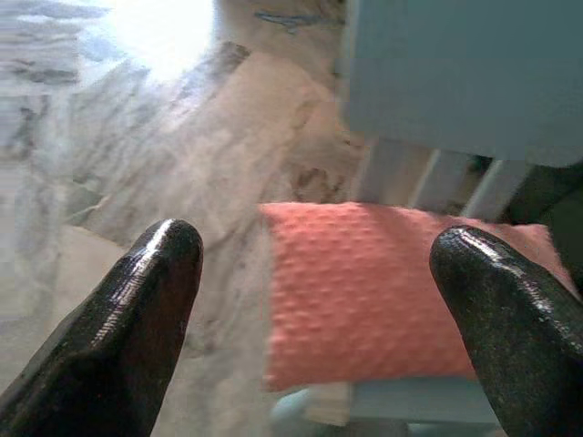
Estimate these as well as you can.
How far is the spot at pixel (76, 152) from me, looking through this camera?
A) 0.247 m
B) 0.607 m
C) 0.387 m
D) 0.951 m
D

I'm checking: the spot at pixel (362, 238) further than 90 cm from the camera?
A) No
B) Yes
A

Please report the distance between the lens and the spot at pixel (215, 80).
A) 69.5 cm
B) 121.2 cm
B

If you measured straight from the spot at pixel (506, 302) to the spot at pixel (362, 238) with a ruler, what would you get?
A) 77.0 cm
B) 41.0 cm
B

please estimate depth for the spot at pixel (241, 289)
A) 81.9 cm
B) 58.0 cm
A

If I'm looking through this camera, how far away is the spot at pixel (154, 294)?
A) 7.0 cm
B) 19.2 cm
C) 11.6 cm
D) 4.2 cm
A

